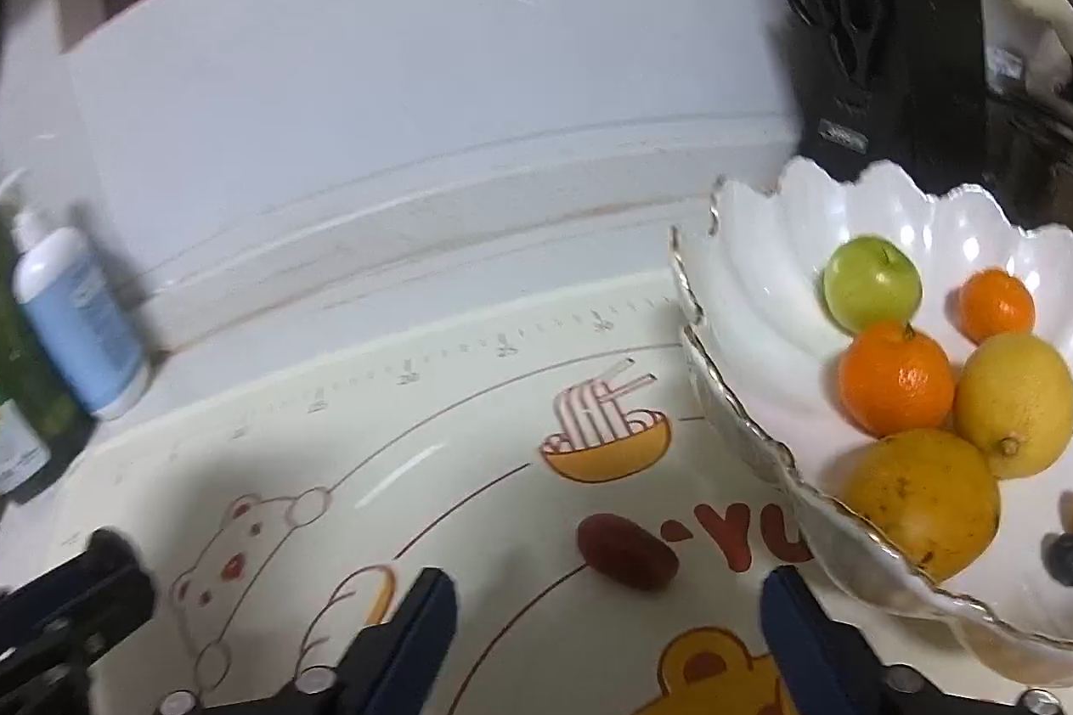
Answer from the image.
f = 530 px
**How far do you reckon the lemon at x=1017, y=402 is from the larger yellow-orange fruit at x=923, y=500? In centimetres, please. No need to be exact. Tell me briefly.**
7 cm

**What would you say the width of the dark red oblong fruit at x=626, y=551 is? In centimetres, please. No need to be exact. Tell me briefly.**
2 cm, roughly.

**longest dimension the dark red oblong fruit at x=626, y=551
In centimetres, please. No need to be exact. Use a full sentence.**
I'd put the dark red oblong fruit at x=626, y=551 at 4 cm.

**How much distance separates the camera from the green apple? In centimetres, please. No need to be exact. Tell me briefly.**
Looks like 20 cm.

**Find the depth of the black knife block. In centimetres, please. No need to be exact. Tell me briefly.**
Somewhere near 23 cm.

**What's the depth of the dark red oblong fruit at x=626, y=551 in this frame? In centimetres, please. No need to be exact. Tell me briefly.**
Maybe 16 cm.

